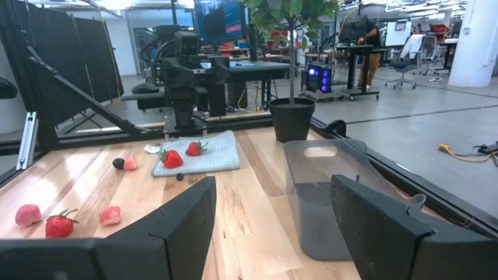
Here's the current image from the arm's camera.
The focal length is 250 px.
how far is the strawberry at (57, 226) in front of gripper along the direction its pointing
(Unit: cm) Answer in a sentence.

The fingertips would draw level with the strawberry at (57, 226) after a forward move of 18.4 cm.

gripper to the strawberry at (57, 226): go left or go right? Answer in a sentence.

Aligning the TCP with the strawberry at (57, 226) requires a shift to the left.

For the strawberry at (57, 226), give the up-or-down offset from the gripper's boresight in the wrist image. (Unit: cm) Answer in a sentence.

The up/down offset of the strawberry at (57, 226) from the tool axis, in the tool frame, is 17.5 cm down.

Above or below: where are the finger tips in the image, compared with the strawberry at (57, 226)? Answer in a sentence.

The finger tips appear above the strawberry at (57, 226) in the image.

